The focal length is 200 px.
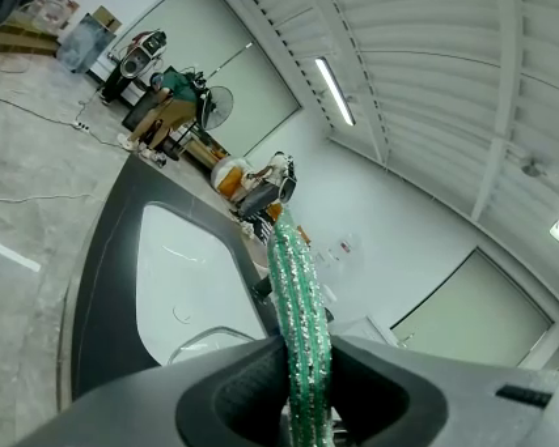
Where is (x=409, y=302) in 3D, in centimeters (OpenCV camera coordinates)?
(176.9, 107.7, 222.1)

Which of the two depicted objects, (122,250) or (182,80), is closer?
(122,250)

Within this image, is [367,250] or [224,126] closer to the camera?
[367,250]

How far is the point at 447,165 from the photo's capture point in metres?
2.166

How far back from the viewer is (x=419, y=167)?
280.8 cm

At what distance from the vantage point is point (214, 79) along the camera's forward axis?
330.1 centimetres

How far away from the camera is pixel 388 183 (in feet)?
10.742

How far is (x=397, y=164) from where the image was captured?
10.492 feet

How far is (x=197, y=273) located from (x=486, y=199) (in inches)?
114.50

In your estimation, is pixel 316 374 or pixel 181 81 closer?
pixel 316 374

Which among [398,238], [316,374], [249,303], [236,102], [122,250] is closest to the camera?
[316,374]

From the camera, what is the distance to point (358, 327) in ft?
6.635

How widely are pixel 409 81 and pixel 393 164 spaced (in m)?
1.708

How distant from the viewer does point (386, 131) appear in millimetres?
2900

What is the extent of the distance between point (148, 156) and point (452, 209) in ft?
14.771

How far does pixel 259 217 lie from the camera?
3.658 metres

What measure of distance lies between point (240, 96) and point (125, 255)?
14.090 ft

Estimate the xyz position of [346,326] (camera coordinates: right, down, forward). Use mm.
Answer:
(953, 1502, 2530)

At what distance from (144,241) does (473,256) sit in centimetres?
342.9

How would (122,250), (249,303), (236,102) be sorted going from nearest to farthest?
(122,250), (249,303), (236,102)

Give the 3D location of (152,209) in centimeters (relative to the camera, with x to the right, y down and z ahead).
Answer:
(-32.8, -4.0, 47.7)

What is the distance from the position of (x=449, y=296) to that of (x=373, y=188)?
2224 mm

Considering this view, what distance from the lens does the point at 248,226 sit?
1.881 meters
